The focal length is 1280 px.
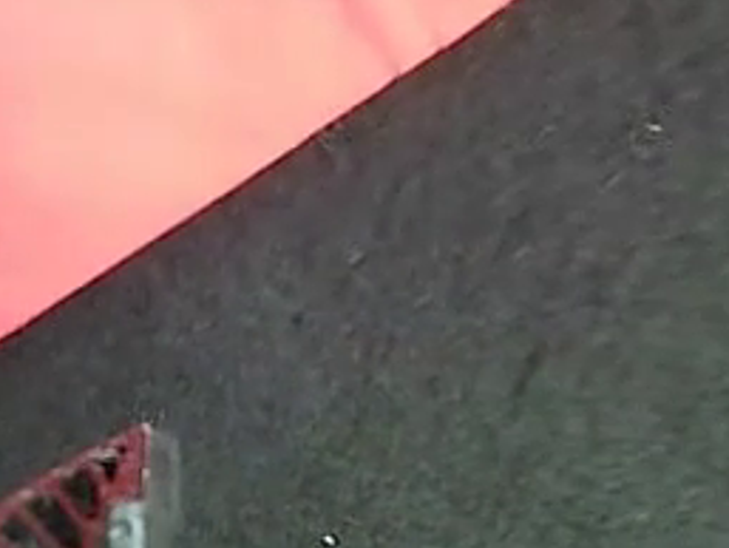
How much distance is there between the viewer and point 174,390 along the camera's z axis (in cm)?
20.2

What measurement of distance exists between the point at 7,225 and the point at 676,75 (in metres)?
0.10

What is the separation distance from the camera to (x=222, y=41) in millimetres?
179

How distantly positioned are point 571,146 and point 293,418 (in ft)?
0.20

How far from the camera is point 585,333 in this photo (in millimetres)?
201

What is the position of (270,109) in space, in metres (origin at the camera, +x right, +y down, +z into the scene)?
(-0.013, -0.023, 0.183)

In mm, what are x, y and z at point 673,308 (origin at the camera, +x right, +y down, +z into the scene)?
(46, 5, 200)

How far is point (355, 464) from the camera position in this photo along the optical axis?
20.9cm

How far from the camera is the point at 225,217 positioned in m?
0.19

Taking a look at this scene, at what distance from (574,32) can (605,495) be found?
0.08 meters

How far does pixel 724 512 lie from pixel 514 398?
4.0 cm

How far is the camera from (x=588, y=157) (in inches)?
7.43

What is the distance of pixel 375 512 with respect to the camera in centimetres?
21.4

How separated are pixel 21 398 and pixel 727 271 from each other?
0.358ft

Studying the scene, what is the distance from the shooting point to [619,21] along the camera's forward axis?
18.1 cm

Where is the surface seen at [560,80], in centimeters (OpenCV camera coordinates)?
(2.7, -2.7, 18.3)

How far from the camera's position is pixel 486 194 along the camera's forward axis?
0.623 ft

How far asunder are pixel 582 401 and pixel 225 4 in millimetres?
83
